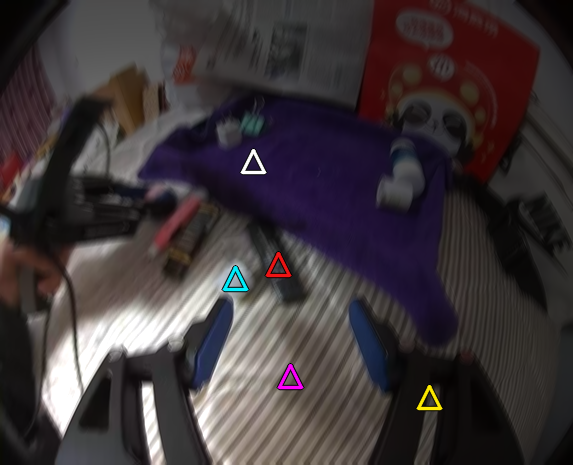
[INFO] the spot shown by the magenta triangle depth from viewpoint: 13 cm
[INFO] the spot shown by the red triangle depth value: 17 cm
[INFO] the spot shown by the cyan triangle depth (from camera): 15 cm
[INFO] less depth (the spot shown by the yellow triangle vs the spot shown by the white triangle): the spot shown by the yellow triangle
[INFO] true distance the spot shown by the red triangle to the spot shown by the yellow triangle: 16 cm
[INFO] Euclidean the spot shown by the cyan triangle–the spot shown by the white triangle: 16 cm
